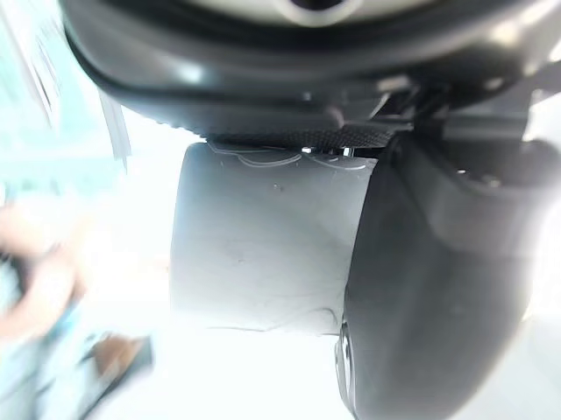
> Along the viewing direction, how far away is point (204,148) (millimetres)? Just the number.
77
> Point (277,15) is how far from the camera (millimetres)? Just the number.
43
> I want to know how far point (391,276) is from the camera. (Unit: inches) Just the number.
2
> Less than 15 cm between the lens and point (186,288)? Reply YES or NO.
YES
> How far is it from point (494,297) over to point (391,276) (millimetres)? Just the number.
17
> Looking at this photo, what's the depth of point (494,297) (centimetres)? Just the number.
4
